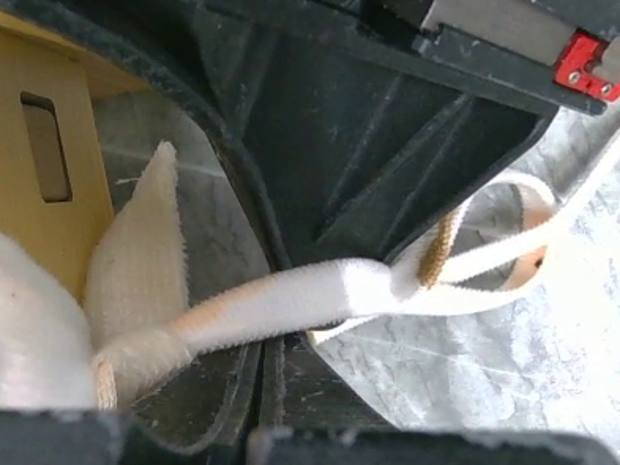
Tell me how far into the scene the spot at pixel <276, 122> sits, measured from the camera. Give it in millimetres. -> Approx. 106 mm.
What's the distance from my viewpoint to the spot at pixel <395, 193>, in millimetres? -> Approx. 130 mm.
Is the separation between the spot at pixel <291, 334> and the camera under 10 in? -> Yes.
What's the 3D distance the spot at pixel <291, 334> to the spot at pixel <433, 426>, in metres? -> Approx. 0.099 m.
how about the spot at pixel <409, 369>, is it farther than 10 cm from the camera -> Yes.
